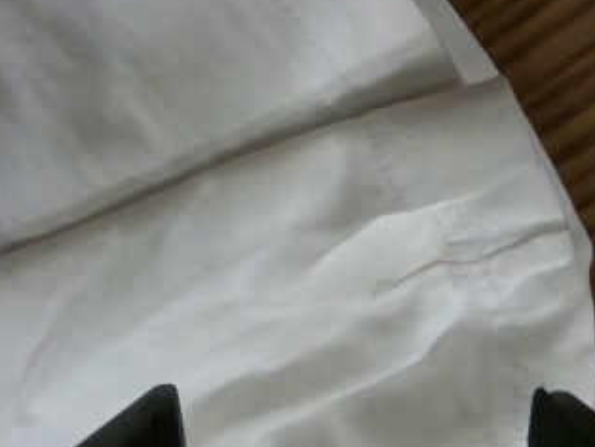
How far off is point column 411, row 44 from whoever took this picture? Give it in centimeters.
12.1 cm.

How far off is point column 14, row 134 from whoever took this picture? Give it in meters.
0.146 m.

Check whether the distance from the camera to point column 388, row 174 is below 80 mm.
No.

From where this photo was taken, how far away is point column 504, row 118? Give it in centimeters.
12.6 cm.

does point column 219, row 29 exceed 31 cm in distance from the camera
No.

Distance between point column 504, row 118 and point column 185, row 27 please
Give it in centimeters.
6.9 cm.

